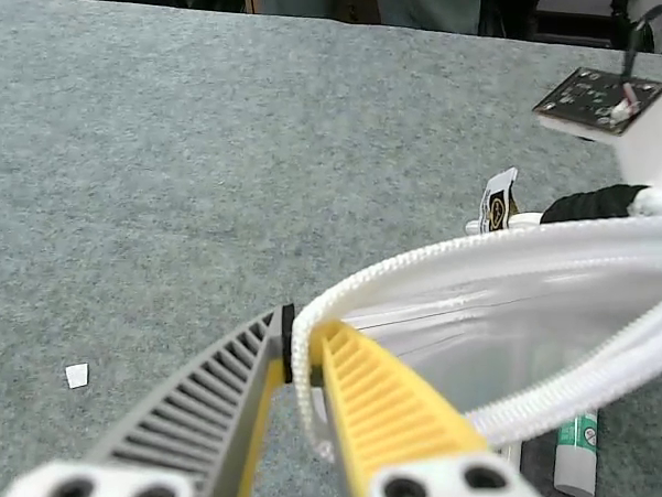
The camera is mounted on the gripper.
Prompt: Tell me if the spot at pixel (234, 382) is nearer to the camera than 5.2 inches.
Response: yes

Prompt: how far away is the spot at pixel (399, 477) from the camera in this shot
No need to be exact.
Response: approximately 3 inches

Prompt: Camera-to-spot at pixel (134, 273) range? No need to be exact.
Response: approximately 14 inches

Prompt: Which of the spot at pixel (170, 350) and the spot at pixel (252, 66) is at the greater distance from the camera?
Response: the spot at pixel (252, 66)

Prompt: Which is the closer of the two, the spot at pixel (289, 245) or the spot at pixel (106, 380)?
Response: the spot at pixel (106, 380)

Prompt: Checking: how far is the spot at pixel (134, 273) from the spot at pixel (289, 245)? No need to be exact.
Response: approximately 4 inches

